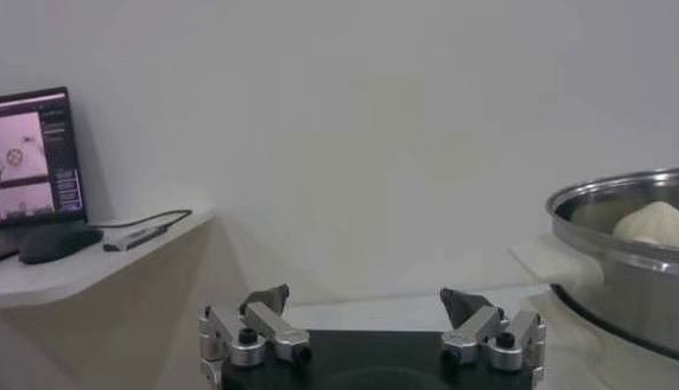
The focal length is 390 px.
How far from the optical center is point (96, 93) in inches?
28.87

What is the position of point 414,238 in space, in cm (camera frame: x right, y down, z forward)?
(13.5, 7.8, 69.3)

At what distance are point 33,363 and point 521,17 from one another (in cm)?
119.3

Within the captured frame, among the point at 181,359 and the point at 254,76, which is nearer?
the point at 254,76

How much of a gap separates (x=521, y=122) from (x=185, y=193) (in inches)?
24.07

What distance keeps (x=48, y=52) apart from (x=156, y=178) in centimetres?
30.3

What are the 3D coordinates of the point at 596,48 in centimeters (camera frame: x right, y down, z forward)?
(41.0, -23.4, 60.6)

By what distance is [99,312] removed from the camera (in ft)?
2.673

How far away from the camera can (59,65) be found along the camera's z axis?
2.414 ft

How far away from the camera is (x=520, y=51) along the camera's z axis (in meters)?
0.624

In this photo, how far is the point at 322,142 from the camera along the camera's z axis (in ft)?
2.263

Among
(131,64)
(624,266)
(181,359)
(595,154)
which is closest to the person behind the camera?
(624,266)

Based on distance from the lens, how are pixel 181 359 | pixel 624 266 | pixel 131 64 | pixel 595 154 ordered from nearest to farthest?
pixel 624 266 → pixel 595 154 → pixel 131 64 → pixel 181 359

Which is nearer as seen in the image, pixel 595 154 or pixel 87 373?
pixel 595 154

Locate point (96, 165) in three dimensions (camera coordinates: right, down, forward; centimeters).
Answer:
(-46.4, -5.7, 75.6)

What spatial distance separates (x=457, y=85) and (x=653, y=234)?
1.222ft

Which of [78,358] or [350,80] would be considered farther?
[78,358]

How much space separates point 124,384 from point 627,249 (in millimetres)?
956

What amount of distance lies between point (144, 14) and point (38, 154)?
1.059 ft

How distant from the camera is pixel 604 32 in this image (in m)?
0.601

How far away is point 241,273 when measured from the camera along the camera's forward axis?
751 mm

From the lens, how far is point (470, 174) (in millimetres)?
663

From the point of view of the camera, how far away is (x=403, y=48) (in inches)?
25.51
